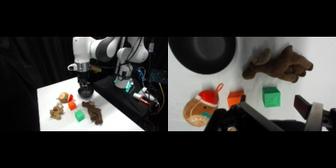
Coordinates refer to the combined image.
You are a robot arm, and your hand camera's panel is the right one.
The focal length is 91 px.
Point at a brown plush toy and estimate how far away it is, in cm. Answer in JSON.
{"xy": [278, 65], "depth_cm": 27.9}
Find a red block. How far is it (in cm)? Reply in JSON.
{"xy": [235, 98], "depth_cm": 30.9}
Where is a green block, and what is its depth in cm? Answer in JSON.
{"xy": [271, 97], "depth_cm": 31.7}
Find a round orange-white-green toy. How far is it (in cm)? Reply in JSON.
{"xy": [199, 106], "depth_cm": 28.8}
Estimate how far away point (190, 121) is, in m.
0.288
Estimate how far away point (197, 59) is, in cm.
29.5
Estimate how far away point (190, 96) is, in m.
0.347
